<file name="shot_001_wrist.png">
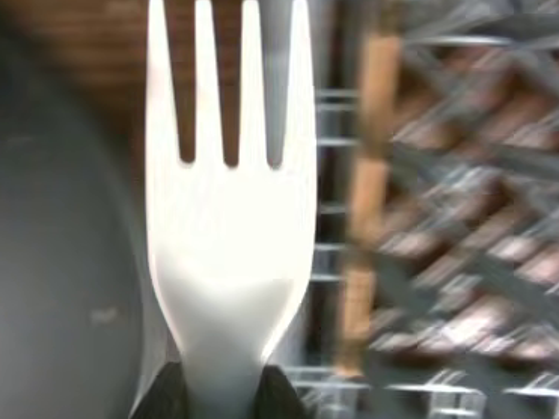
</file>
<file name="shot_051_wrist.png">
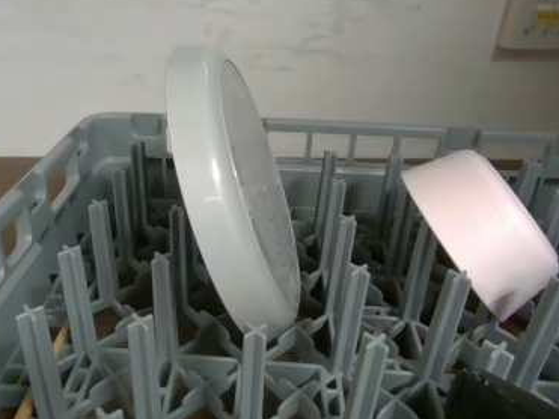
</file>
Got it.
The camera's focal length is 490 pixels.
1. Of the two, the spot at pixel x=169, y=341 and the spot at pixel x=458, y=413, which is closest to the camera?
spot at pixel x=458, y=413
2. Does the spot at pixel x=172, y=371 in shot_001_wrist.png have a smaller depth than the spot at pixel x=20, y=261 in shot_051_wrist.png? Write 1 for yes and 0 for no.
1
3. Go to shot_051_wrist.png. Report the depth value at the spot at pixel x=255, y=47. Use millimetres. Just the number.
571
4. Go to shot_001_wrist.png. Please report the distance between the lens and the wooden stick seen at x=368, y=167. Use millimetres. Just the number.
234
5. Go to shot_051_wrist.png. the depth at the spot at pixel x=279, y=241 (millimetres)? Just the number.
303
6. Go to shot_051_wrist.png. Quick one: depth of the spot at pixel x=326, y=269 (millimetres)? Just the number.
398
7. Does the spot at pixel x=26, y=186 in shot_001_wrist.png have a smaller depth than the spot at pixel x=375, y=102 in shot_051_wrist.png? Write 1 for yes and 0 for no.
1
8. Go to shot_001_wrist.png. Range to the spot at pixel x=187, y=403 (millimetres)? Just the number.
82
